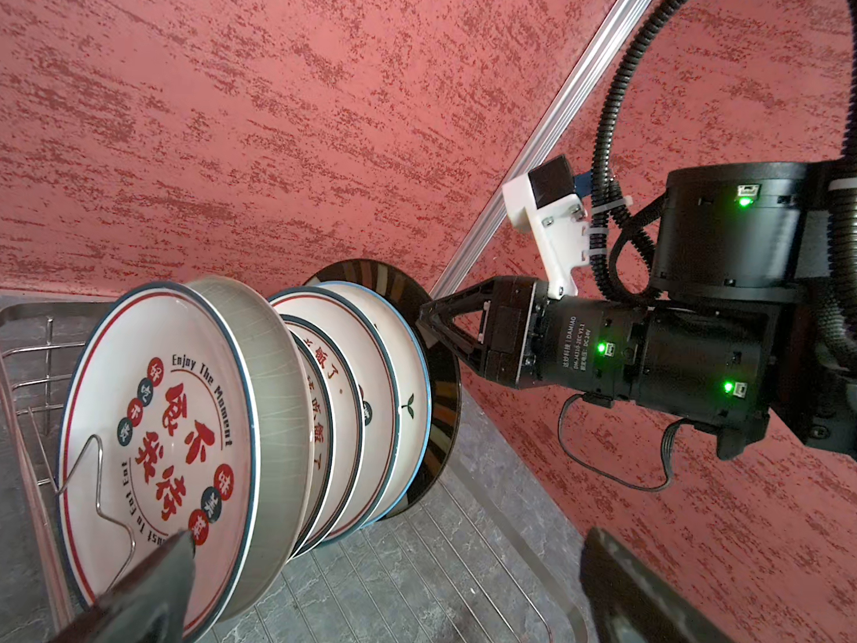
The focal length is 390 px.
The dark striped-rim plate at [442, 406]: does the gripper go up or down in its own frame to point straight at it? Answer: down
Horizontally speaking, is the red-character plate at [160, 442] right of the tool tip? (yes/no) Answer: no
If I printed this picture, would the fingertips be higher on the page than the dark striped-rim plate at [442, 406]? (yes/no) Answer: no
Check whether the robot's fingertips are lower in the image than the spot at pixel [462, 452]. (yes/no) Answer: yes
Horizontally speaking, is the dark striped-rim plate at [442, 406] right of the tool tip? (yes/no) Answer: yes
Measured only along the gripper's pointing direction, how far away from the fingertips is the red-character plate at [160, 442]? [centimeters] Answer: about 14 cm
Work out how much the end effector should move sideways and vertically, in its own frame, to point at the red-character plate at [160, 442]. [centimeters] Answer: left: 14 cm / down: 9 cm
